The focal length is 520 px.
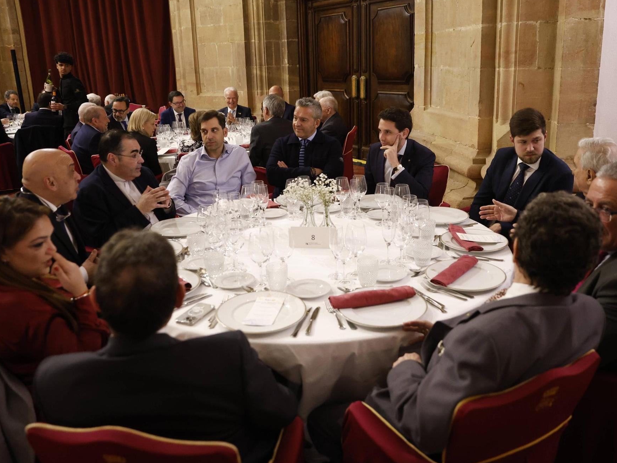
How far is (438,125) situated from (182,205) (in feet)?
11.1

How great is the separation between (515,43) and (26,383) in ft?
15.1

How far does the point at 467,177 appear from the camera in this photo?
17.6 feet

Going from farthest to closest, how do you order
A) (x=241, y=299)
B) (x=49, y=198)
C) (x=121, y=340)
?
(x=49, y=198)
(x=241, y=299)
(x=121, y=340)

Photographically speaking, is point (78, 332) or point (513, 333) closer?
point (513, 333)

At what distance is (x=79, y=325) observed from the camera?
185 cm

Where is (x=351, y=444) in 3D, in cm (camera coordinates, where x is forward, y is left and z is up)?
(164, -14, -67)

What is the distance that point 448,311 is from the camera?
2.00 meters

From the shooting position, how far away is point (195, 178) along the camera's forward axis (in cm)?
409

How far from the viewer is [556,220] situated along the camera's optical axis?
139cm

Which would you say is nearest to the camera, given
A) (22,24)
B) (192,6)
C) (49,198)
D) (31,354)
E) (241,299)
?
(31,354)

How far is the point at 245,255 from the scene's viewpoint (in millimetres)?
2627

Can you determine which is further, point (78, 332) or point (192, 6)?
point (192, 6)

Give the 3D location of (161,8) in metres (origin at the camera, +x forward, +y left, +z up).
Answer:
(10.95, 3.08, 4.67)

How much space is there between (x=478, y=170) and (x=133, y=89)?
9.16 meters

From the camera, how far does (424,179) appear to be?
12.8ft

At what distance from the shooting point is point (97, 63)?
39.8ft

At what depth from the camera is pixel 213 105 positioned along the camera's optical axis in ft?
32.4

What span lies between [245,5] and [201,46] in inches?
56.1

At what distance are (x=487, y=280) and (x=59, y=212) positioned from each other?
2.13 metres

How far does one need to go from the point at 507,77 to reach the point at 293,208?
2.88 m

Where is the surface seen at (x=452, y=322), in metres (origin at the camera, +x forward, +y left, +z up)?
(1.97, -0.54, -0.34)

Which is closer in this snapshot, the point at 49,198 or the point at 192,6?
the point at 49,198
